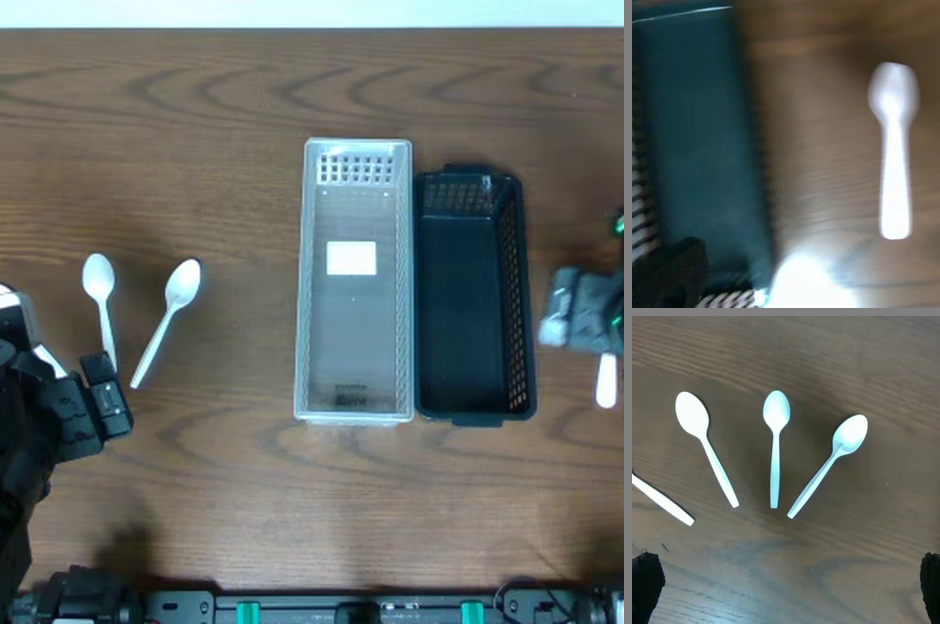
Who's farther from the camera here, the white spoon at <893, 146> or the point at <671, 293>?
white spoon at <893, 146>

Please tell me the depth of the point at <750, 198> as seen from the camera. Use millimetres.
296

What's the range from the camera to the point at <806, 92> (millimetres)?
289

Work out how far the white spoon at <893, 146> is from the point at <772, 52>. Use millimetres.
147

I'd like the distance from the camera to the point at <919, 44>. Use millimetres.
272

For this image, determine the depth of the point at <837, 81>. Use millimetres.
285

